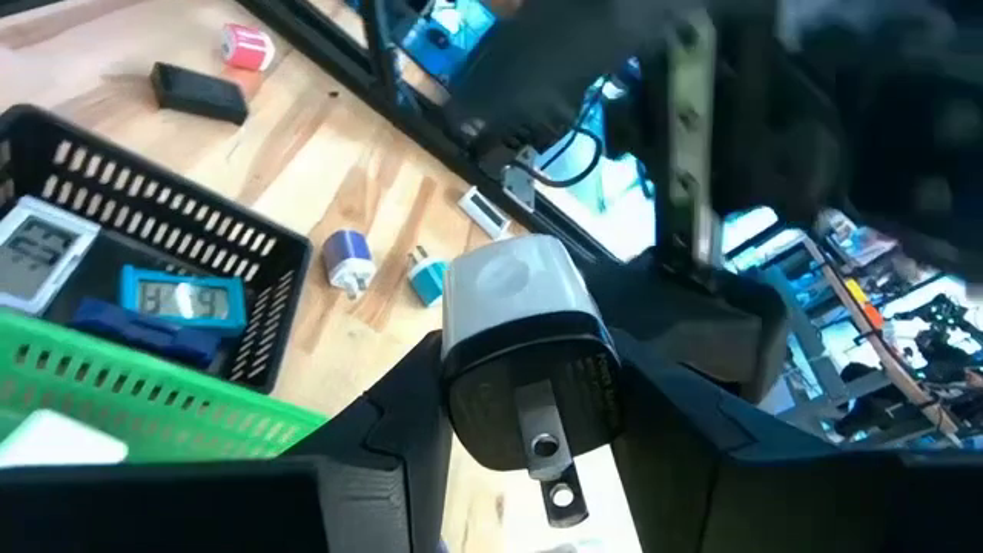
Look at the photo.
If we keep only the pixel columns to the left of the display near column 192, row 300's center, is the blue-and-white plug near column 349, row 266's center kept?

No

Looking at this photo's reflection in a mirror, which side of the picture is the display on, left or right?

Right

